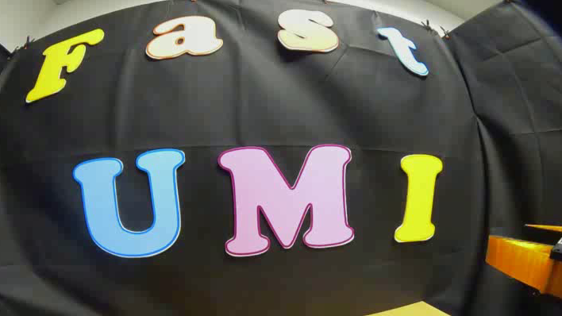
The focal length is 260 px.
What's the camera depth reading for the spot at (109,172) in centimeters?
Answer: 56.1cm
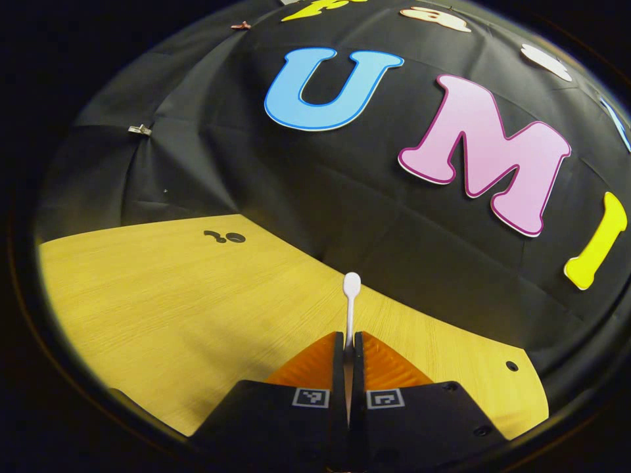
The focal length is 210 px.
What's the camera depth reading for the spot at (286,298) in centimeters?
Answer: 35.7cm
